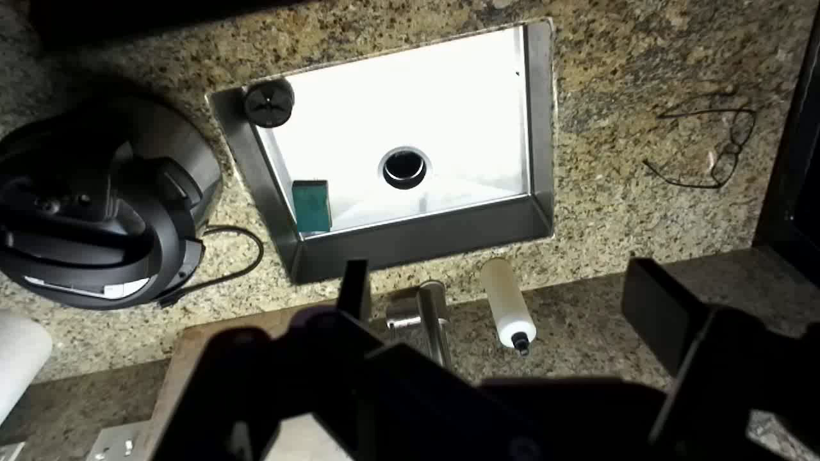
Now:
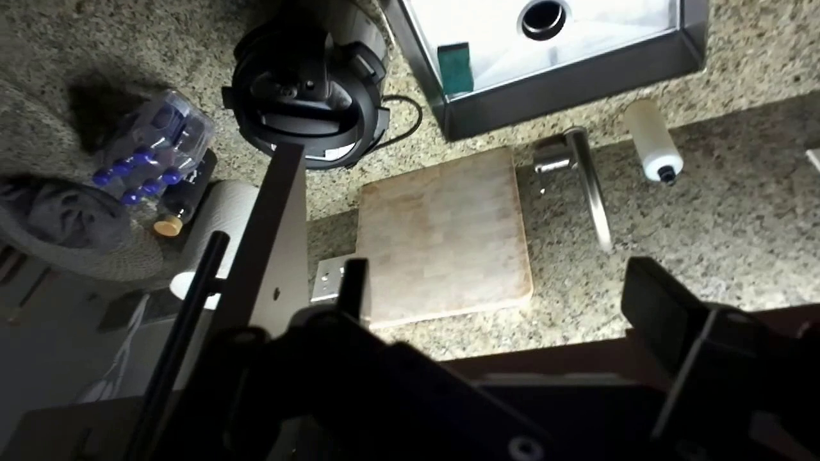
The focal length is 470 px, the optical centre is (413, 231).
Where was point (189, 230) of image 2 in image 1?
out of view
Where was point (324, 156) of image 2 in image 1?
[103, 293]
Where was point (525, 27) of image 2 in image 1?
[387, 173]
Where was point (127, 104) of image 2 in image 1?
out of view
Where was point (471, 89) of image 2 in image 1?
[328, 230]
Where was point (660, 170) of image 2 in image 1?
[513, 337]
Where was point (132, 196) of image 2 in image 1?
out of view
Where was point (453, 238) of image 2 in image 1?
hidden
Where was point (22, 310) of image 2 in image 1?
out of view
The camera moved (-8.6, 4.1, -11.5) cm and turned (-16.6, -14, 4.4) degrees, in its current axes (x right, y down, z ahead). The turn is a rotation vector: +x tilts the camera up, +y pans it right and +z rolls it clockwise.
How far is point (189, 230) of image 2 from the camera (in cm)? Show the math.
Same point in image 1: out of view, so can't triangulate
Depth: about 115.0 cm
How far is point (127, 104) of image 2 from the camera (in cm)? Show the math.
Same point in image 1: out of view, so can't triangulate
Depth: about 99.9 cm
